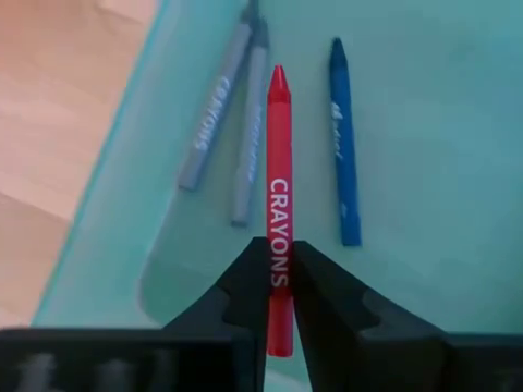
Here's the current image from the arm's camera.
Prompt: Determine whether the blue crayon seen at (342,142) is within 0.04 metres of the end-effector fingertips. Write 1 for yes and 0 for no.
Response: 0

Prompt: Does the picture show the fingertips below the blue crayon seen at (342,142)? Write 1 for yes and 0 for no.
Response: 1.

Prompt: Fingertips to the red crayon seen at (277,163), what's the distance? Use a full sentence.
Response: The red crayon seen at (277,163) lies roughly 0.028 metres from the fingertips.

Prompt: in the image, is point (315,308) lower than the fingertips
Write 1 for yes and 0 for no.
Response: 1.

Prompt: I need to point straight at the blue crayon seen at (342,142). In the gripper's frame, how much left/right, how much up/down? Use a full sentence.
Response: To line the gripper up with the blue crayon seen at (342,142) in its own frame, it should move 0.030 metres to the right and 0.023 metres up.

